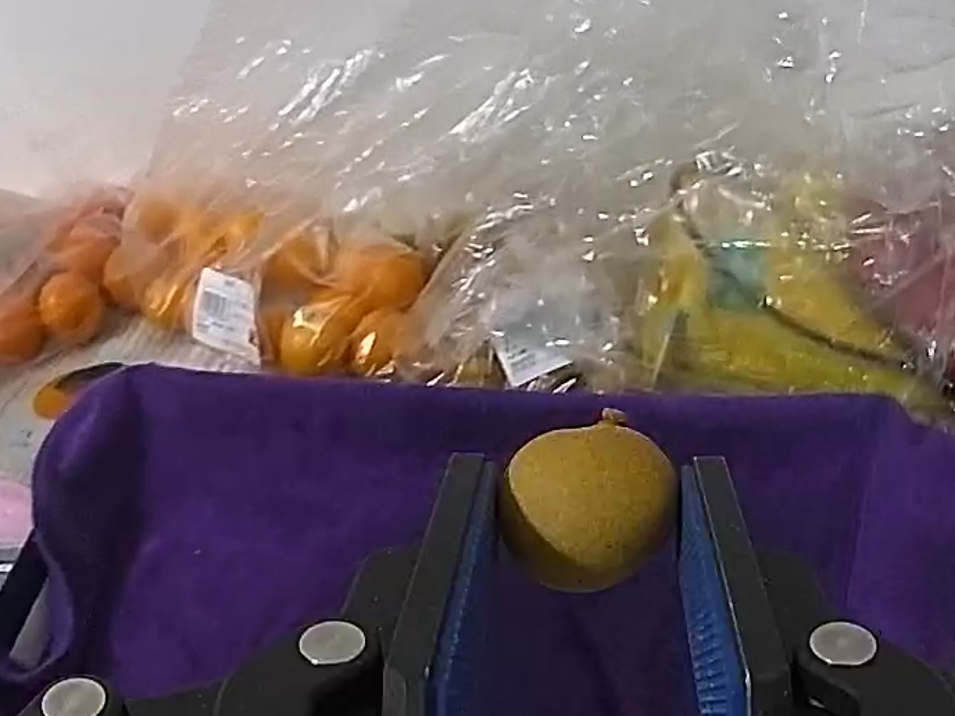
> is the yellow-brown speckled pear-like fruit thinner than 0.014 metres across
no
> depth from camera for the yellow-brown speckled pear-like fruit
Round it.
0.11 metres
